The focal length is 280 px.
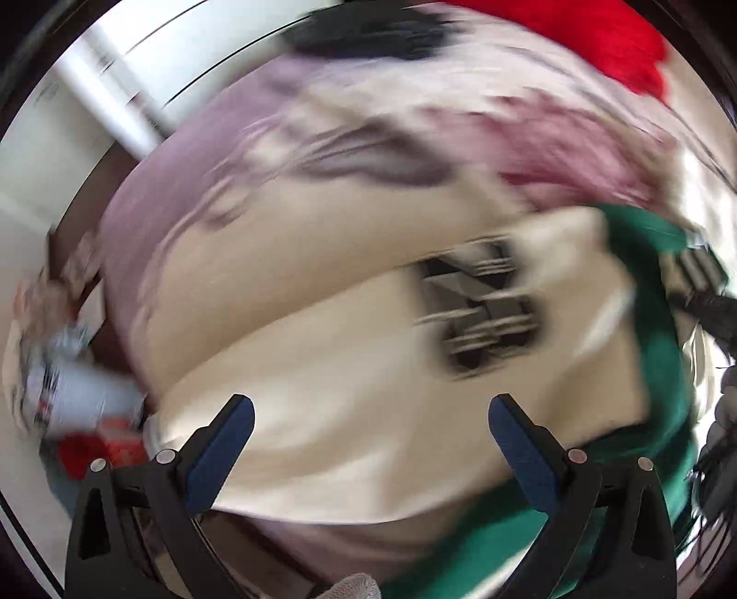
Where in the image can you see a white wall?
(60, 152)

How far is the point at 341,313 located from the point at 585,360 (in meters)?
0.208

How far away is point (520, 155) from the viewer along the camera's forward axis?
272 millimetres

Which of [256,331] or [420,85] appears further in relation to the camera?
[420,85]

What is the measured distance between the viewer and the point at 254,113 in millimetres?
332

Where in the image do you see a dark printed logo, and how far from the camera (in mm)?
[484,314], 206 mm

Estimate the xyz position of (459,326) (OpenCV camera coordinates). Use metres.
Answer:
(0.065, 0.012, 0.205)

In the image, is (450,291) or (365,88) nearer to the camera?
(450,291)

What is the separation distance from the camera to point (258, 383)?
19.6 cm

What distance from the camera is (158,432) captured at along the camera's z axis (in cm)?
19.2

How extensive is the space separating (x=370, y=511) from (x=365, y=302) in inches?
6.51

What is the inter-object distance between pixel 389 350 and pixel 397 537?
0.167 meters

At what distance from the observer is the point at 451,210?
0.811 ft

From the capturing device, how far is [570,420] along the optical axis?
0.174 meters

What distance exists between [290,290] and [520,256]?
0.658ft

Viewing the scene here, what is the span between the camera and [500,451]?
17.9 cm

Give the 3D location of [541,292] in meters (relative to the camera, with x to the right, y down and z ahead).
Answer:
(0.139, -0.015, 0.206)

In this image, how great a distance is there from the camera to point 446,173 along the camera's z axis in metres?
0.264

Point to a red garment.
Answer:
(599, 41)
